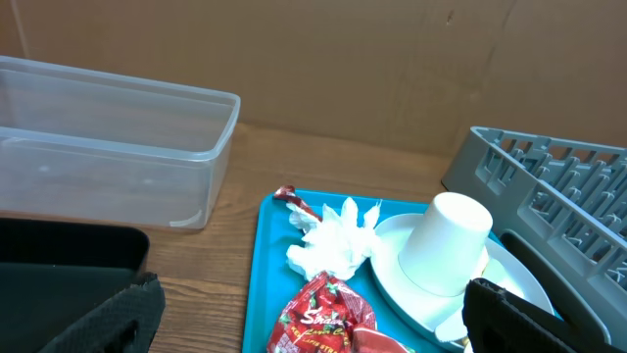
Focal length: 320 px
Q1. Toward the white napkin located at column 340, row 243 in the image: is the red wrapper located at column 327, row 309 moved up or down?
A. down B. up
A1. B. up

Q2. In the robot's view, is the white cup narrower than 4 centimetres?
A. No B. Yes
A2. A. No

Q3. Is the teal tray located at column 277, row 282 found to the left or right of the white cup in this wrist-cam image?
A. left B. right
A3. A. left

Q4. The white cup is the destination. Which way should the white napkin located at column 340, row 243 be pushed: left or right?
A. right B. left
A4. A. right

